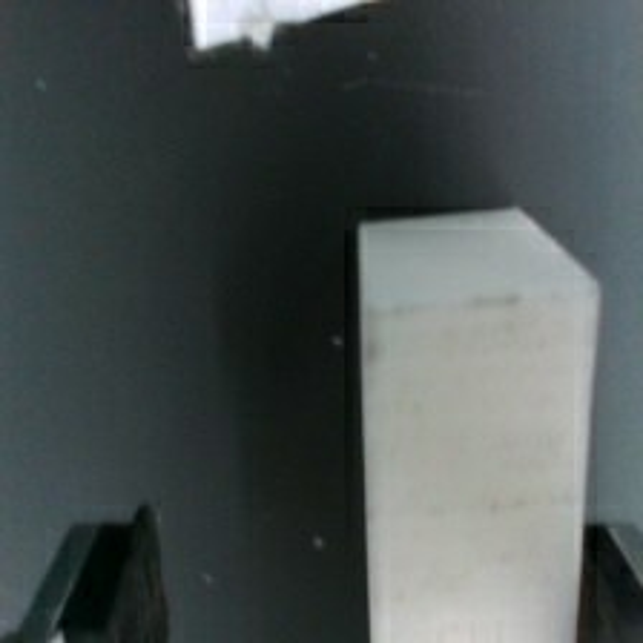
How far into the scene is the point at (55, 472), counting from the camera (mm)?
~104mm
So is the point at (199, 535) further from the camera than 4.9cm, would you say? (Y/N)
Y
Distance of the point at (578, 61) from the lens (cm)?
~8.5cm
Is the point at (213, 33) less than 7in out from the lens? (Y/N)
Y
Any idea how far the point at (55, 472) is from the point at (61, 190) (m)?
~0.037m
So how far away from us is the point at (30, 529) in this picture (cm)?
~10.8cm
